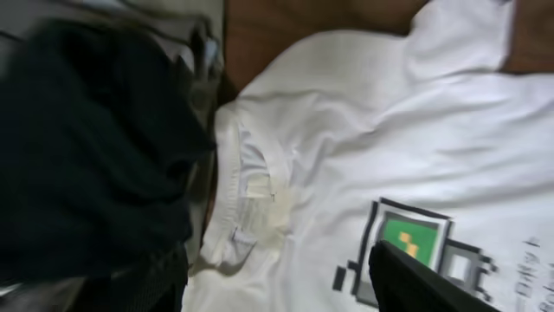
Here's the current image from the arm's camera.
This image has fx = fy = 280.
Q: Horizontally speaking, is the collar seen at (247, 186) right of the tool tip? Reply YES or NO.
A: NO
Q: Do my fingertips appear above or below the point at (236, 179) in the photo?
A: below
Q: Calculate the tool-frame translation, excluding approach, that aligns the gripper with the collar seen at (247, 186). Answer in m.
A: left: 0.032 / down: 0.082
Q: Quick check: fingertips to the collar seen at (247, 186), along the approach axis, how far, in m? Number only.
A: 0.174
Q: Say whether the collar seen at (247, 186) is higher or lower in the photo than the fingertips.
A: higher
